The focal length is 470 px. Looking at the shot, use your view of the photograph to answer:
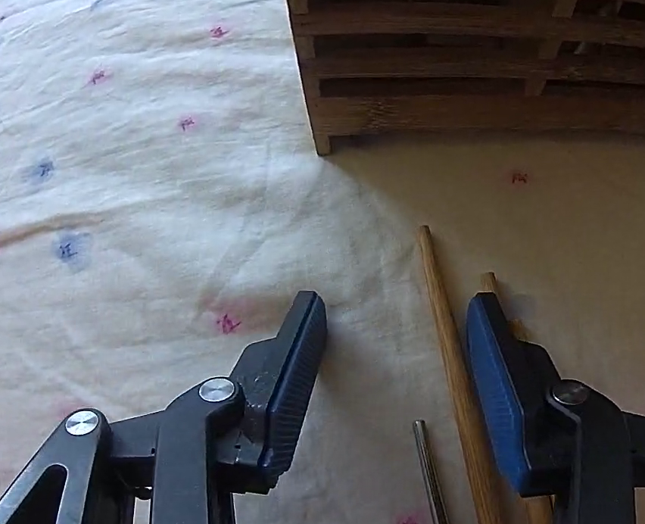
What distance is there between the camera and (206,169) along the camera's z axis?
0.15 meters

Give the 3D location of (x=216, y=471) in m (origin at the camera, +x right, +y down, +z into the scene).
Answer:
(-0.018, 0.035, 0.071)

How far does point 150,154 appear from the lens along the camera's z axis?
158mm

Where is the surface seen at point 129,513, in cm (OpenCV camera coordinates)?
(-3.8, 4.9, 7.5)

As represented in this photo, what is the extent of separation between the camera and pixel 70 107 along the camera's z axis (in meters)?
0.17

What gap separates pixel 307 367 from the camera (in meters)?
0.10

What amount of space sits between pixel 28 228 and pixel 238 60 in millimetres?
106

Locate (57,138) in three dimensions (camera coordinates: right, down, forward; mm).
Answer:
(-111, -45, 166)

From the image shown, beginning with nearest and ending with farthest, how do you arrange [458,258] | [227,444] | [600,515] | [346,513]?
1. [600,515]
2. [227,444]
3. [346,513]
4. [458,258]

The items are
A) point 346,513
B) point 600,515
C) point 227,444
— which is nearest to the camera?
point 600,515

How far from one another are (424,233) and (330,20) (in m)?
0.07

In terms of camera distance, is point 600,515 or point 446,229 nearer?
point 600,515

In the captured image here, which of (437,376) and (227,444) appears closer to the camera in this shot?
(227,444)

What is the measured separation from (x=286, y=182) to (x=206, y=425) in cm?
8.9

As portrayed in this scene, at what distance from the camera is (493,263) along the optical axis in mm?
130

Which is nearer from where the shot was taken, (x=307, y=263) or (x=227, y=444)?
(x=227, y=444)

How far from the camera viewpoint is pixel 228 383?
87 mm

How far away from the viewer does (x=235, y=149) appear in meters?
0.15

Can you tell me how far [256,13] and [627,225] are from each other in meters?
0.17

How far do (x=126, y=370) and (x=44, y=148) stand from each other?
0.10 m

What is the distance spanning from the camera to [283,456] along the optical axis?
0.264ft

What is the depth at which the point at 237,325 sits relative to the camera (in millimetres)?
130

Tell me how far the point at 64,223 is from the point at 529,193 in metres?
0.16
